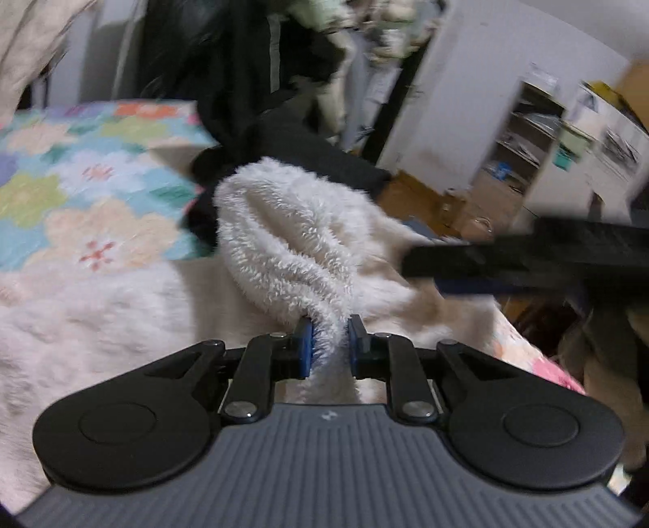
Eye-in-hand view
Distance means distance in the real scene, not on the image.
line length pixel (141, 96) to pixel (103, 242) ... 83.2 cm.
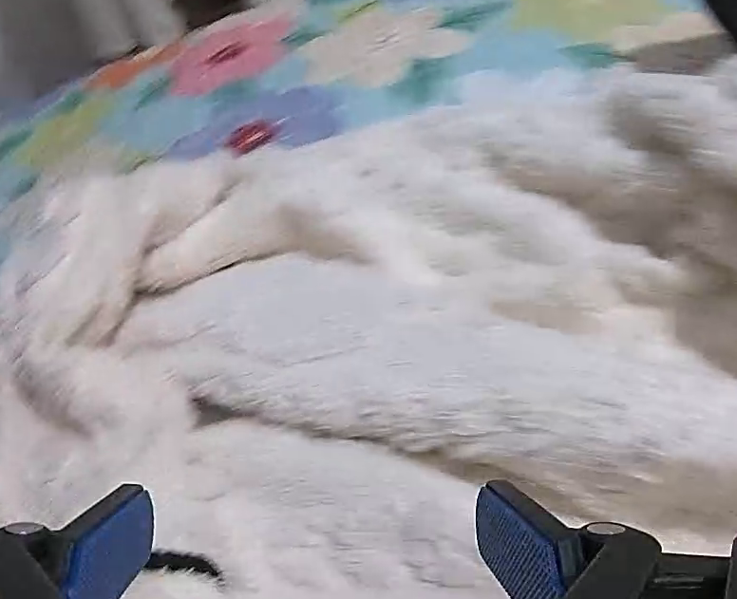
line length pixel (619, 365) to pixel (245, 135) ... 39.3 cm.
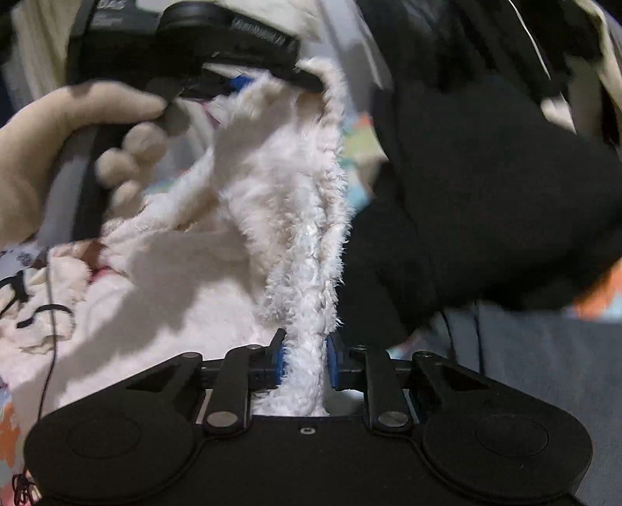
line length pixel (93, 217) to pixel (157, 139) ... 5.7 cm.
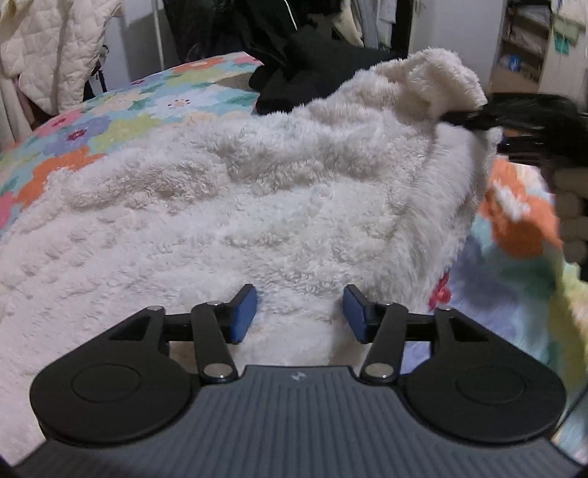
line length pixel (165, 79) to pixel (308, 42) ... 40.9 cm.
